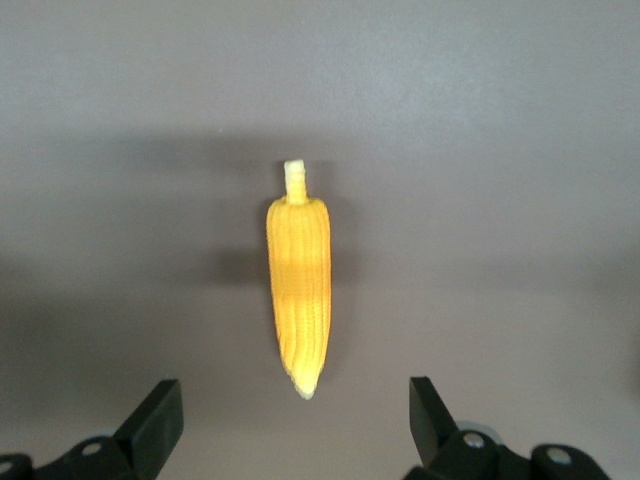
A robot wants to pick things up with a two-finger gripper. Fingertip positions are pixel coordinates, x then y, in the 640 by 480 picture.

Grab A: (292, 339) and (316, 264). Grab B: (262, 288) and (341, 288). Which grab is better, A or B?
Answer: B

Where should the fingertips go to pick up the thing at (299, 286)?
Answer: [[261, 286], [343, 285]]

